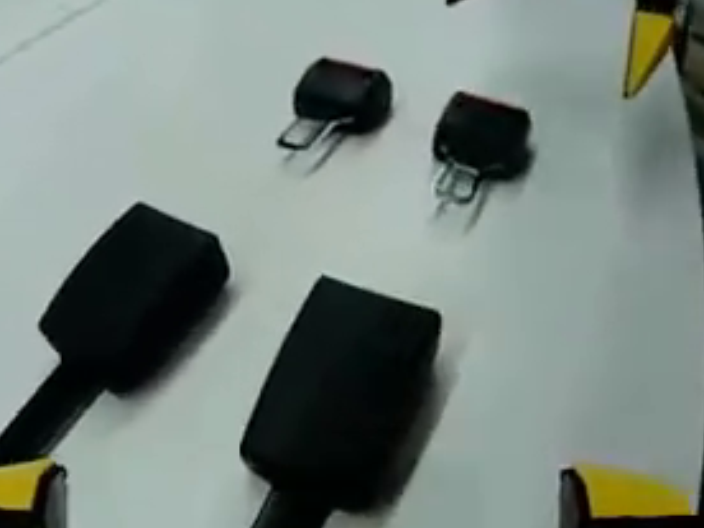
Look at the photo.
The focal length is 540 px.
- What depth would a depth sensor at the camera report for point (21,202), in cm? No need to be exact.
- 28 centimeters
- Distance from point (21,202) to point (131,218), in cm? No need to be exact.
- 11 centimeters
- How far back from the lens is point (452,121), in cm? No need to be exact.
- 29 centimeters
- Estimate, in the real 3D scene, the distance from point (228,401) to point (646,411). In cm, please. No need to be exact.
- 18 centimeters
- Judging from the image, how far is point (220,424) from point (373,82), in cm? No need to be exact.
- 22 centimeters
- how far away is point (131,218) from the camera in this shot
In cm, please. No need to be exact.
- 23 centimeters
